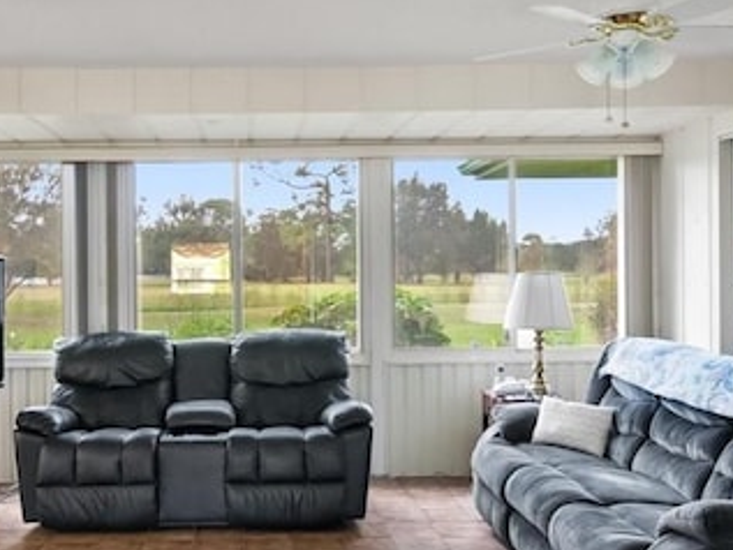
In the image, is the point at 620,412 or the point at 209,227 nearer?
the point at 620,412

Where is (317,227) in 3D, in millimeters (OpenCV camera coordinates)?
(-342, -320, 5711)

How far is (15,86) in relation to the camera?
4392mm

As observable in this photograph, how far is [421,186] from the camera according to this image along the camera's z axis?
5.80m

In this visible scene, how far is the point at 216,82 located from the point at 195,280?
155 cm

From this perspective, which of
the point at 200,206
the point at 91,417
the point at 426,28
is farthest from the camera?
the point at 200,206

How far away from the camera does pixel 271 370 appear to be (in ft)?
16.2

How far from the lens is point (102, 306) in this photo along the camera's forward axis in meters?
5.42

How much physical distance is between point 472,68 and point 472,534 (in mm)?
2464

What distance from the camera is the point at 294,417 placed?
489 centimetres

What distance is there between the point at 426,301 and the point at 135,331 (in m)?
1.96

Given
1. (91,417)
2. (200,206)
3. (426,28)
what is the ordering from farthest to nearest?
(200,206) > (91,417) > (426,28)

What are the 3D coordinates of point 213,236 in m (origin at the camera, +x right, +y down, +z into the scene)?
(-1.04, -0.26, 5.62)

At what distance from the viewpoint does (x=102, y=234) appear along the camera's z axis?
5.41 meters

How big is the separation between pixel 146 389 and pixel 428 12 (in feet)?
8.66

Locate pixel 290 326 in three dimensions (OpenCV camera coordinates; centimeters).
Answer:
(-53, 35, 570)

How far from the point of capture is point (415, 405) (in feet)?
18.8

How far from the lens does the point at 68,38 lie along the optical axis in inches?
152

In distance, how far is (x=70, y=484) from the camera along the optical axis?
4.20m

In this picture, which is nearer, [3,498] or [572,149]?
[3,498]

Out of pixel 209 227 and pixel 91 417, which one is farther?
pixel 209 227

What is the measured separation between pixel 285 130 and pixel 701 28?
2.51 metres

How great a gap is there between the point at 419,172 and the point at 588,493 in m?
2.81
